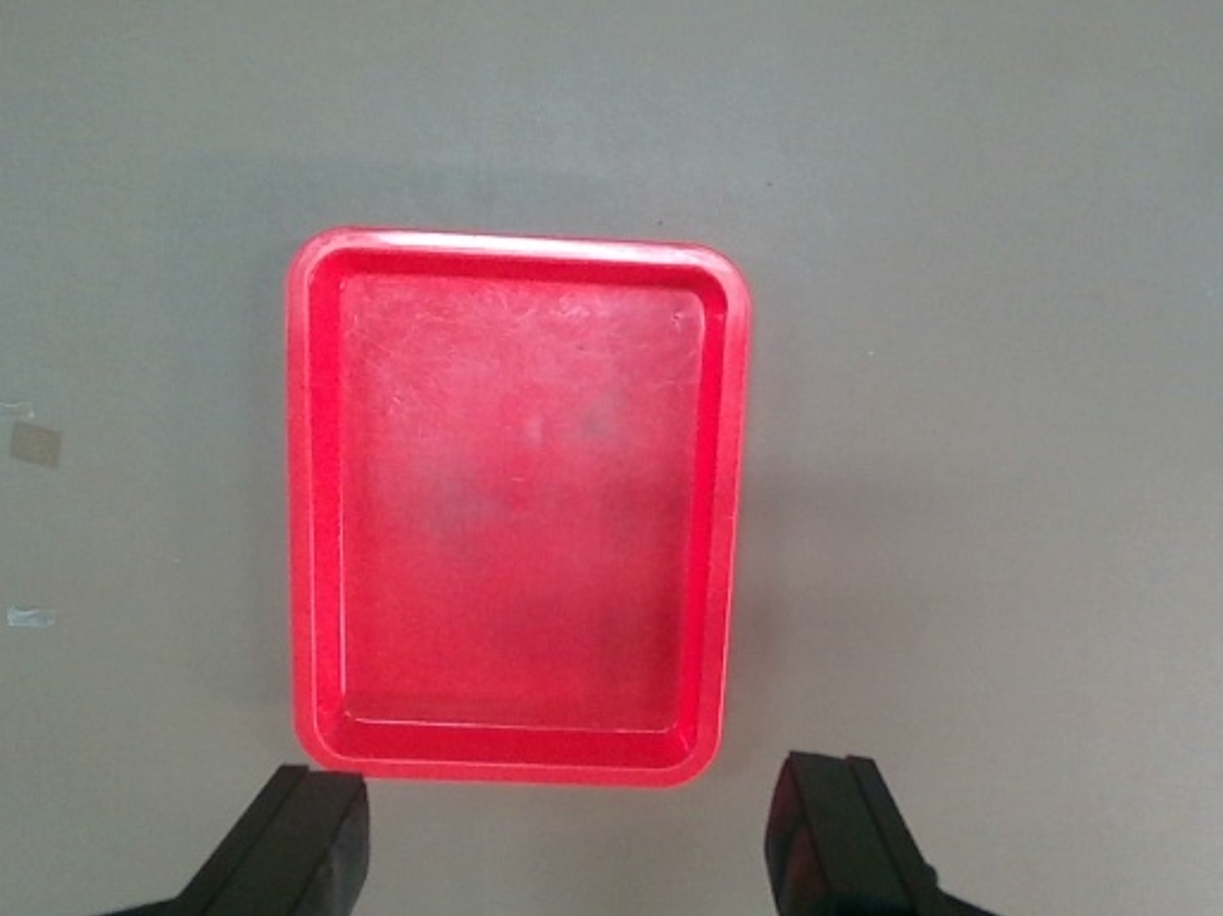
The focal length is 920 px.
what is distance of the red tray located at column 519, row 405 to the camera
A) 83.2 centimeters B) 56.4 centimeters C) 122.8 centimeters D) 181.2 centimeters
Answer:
B) 56.4 centimeters
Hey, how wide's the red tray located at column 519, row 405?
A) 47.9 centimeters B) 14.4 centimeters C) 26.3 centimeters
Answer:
C) 26.3 centimeters
